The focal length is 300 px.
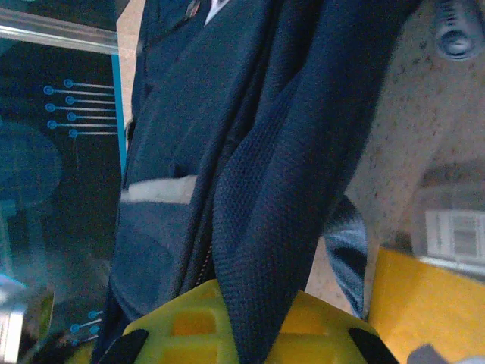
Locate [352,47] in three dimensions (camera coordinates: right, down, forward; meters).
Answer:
(0.027, -0.034, 0.072)

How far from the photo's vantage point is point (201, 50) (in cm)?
18.5

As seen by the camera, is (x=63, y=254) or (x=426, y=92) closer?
(x=426, y=92)

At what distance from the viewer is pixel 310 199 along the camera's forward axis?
2.69 inches

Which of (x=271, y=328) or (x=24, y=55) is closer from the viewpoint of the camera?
(x=271, y=328)

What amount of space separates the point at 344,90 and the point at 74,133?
0.73m

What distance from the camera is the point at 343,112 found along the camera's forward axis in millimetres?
72

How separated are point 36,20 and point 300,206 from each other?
75.7 centimetres

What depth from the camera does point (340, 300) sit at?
22.8 cm

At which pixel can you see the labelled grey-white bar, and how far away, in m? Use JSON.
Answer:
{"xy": [454, 226], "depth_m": 0.163}

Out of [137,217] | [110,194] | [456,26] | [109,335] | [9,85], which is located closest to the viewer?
[456,26]

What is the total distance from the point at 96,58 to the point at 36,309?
628mm

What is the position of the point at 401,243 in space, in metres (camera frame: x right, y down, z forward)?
(0.100, 0.037, 0.187)

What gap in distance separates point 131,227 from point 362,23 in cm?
21.4

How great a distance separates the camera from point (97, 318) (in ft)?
2.33

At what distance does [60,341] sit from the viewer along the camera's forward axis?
272mm

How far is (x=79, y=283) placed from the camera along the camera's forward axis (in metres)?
0.68

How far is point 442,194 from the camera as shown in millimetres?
166
